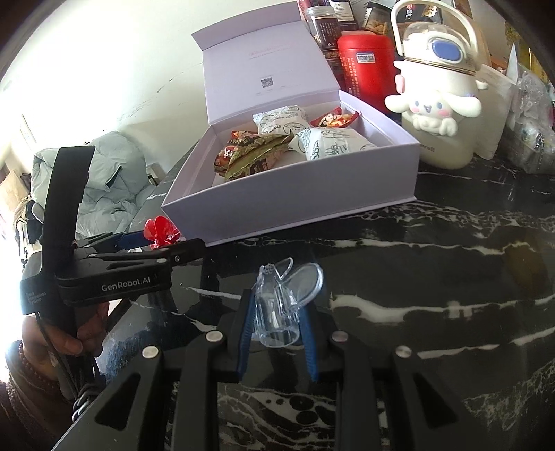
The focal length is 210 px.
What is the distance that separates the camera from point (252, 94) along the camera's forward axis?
29.0cm

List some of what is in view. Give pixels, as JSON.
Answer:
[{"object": "clear clip", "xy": [280, 304]}]

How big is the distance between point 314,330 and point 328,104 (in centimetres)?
33.5

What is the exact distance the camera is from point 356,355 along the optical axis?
0.211 ft

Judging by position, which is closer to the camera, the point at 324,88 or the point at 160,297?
the point at 160,297

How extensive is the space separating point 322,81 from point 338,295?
32.4 cm

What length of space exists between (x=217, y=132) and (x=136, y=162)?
0.61m

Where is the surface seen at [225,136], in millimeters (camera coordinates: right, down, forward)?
(-86, -177, 326)

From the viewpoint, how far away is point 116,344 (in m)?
0.15

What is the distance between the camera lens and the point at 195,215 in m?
0.17

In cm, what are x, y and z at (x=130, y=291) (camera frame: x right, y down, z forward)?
(-8.7, 3.1, 10.4)

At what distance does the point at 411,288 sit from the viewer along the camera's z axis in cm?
12.1

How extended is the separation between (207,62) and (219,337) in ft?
1.54

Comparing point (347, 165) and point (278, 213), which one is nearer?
point (347, 165)

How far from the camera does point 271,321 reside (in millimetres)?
112

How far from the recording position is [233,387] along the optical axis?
113mm

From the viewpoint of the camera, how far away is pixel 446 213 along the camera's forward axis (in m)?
0.14

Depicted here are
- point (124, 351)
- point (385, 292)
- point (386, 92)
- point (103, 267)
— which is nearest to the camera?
point (103, 267)
